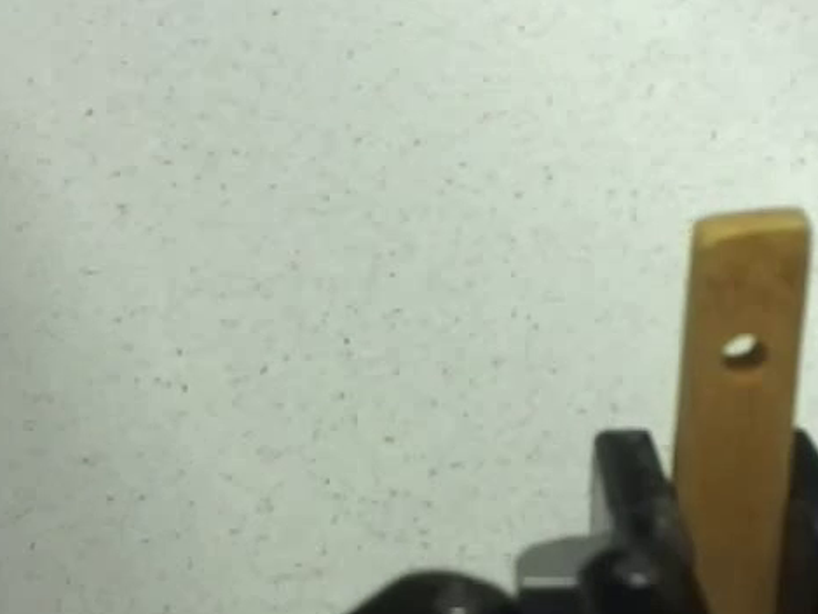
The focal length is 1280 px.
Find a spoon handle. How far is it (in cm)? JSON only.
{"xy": [738, 409], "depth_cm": 14.4}
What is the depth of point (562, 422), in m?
0.349
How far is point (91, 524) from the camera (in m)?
0.371
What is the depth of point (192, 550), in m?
0.361
